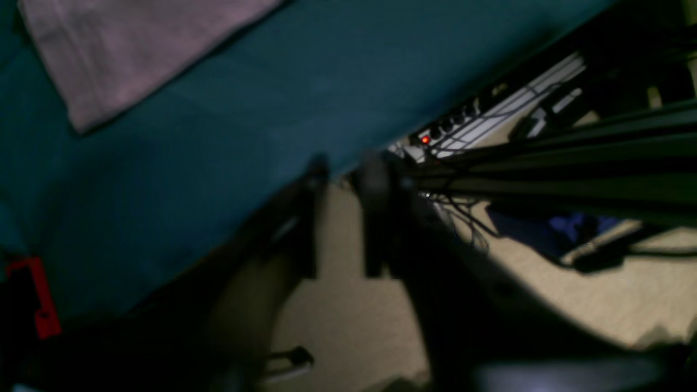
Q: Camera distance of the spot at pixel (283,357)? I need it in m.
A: 0.965 m
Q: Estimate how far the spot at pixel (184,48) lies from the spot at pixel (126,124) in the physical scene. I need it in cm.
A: 6.3 cm
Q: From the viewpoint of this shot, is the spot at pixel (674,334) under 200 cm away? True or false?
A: true
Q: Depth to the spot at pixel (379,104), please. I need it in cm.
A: 19.4 cm
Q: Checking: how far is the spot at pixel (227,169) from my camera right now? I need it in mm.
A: 194 mm
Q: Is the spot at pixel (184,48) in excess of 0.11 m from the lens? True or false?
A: true
